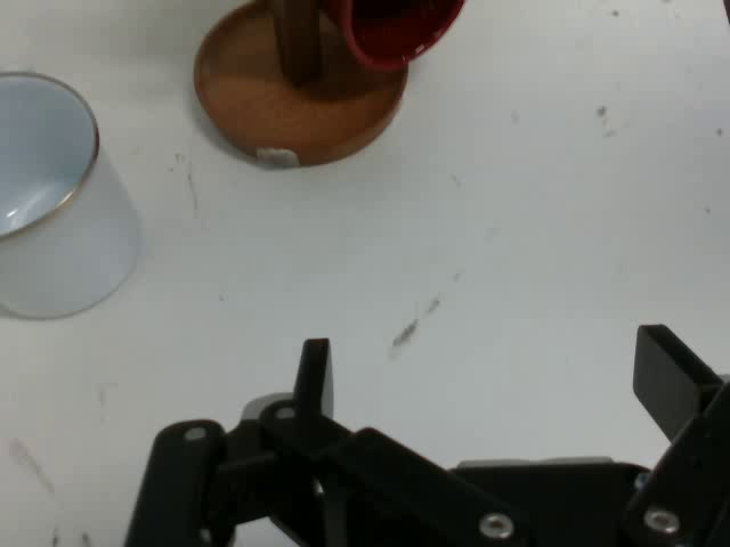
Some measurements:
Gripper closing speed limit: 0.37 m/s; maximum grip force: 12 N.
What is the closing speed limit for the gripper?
0.37 m/s
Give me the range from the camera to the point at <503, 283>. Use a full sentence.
In camera coordinates, the point at <503, 283> has a depth of 436 millimetres.
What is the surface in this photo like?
It is a flat white surface with dark scuffs and specks.
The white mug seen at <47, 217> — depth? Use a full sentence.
The range from the camera to the white mug seen at <47, 217> is 350 millimetres.
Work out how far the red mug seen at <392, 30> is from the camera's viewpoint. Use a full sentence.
The red mug seen at <392, 30> has a depth from the camera of 460 millimetres.
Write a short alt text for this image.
A robot gripper reaches over a tabletop with a pale mug, a red mug and a round stand.
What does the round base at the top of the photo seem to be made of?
Wood
